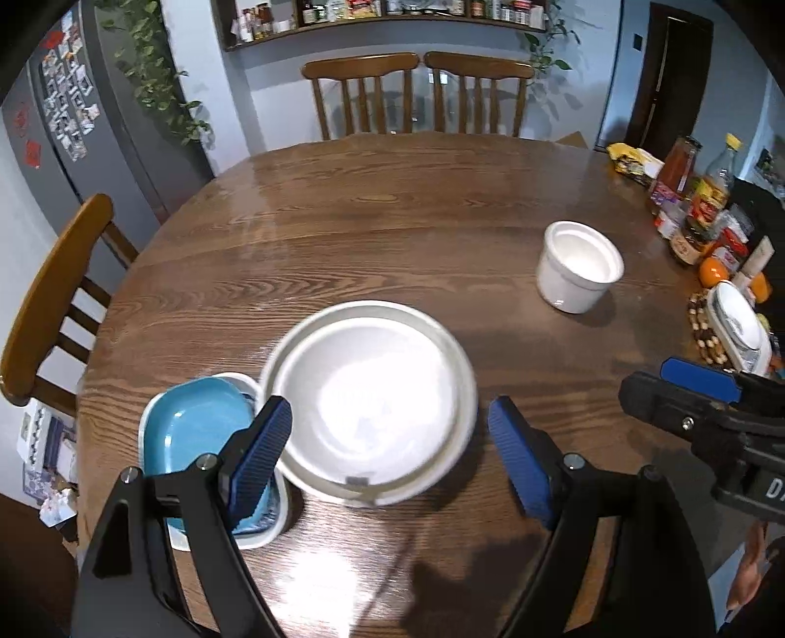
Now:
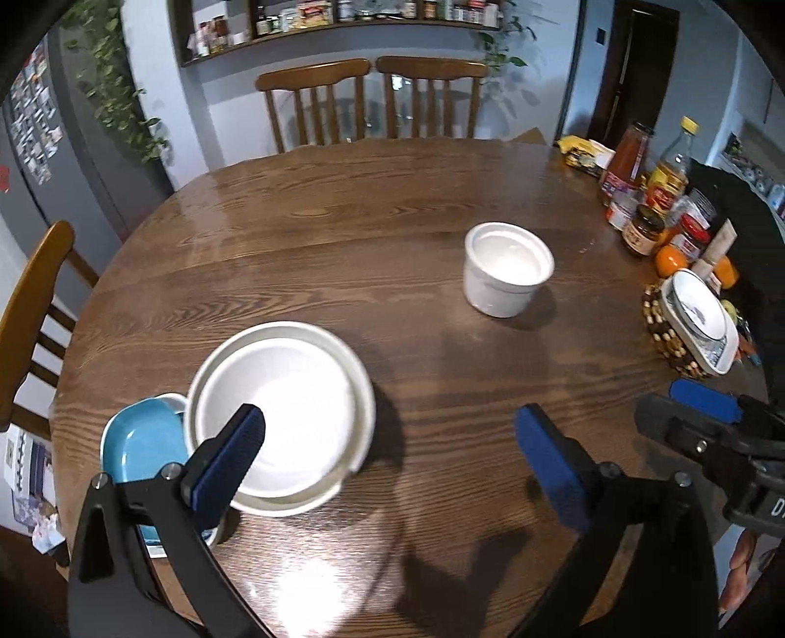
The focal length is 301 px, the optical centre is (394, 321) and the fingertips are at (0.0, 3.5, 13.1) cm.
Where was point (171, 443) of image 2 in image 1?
[230, 426]
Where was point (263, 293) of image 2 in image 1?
[332, 274]
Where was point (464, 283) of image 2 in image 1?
[538, 277]
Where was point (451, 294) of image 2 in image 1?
[524, 287]
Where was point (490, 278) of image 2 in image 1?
[570, 272]
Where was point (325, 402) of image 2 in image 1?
[419, 385]
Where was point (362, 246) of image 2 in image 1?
[433, 234]
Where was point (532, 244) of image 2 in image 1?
[601, 244]
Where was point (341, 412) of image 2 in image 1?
[436, 396]
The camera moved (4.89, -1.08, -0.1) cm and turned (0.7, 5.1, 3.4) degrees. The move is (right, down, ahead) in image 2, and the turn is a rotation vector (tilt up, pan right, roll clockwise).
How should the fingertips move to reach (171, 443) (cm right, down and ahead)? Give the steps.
Same point in image 1: (230, 426)
Lens distortion: too large to triangulate
Estimated depth ≈ 19.6 cm
Right of the camera ≈ -19.7 cm
Down from the camera ≈ 10.8 cm
Offset = (right, down, depth) - fingertips = (-19.7, 10.8, 19.6) - (0.0, 3.5, 13.1) = (-19.7, 7.3, 6.5) cm
Between the fingers? no
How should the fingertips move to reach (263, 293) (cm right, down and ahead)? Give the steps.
Same point in image 1: (332, 274)
Lens distortion: too large to triangulate
Estimated depth ≈ 31.1 cm
Right of the camera ≈ -14.5 cm
Down from the camera ≈ -3.1 cm
Offset = (right, down, depth) - fingertips = (-14.5, -3.1, 31.1) - (0.0, 3.5, 13.1) = (-14.5, -6.6, 18.0) cm
Between the fingers? no
